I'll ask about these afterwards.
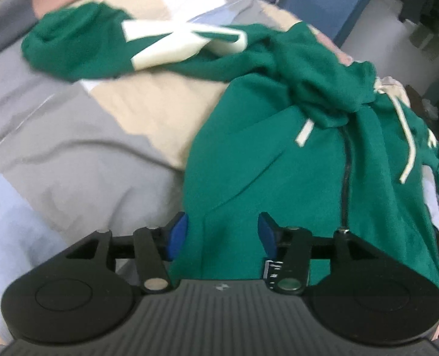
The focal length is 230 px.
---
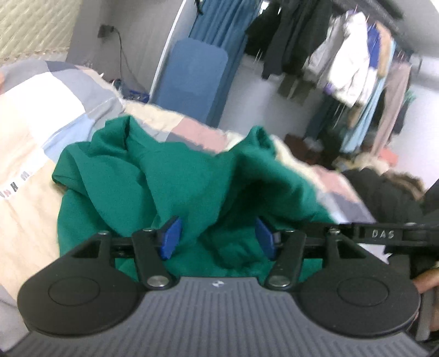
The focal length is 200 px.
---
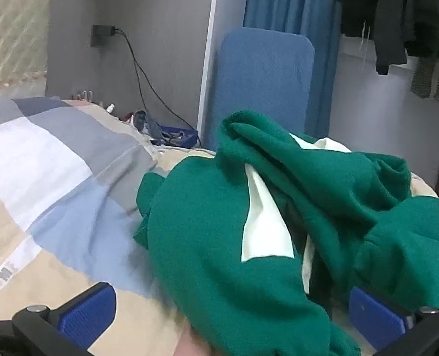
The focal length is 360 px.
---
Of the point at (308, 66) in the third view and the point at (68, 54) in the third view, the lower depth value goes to the point at (68, 54) in the third view.
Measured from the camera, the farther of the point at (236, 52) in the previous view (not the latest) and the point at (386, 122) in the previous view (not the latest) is the point at (236, 52) in the previous view (not the latest).
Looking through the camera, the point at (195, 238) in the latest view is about 35.3 centimeters away.
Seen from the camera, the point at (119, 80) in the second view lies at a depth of 108.8 centimeters.
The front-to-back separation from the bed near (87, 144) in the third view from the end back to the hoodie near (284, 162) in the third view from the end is 8.1 centimeters.
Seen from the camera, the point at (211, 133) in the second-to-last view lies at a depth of 69.2 centimeters.
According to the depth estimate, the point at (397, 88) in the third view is 237.2 centimeters from the camera.
